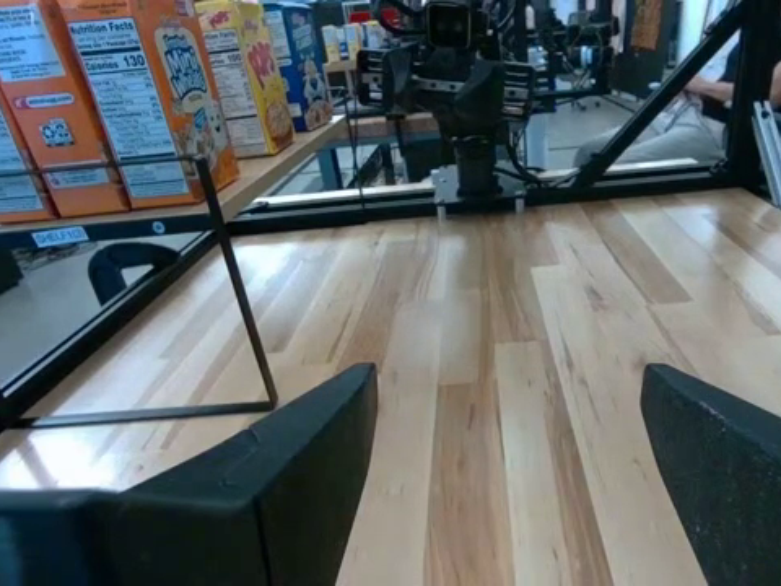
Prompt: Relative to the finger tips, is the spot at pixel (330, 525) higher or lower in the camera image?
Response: lower

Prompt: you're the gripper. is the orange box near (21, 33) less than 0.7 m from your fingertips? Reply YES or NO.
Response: YES

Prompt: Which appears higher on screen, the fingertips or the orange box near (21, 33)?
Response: the orange box near (21, 33)

